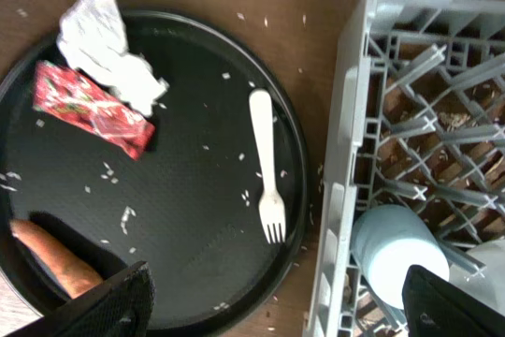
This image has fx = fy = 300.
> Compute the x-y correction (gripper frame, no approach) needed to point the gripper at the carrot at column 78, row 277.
left: 206 mm, down: 163 mm
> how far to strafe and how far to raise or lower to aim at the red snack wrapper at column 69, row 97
left: 222 mm, up: 5 mm
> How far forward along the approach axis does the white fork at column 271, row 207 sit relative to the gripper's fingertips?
195 mm
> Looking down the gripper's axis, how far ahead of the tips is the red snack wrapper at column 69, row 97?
252 mm
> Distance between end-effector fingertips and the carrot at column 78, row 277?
310 mm
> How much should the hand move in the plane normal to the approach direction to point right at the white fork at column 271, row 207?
left: 4 mm, down: 95 mm
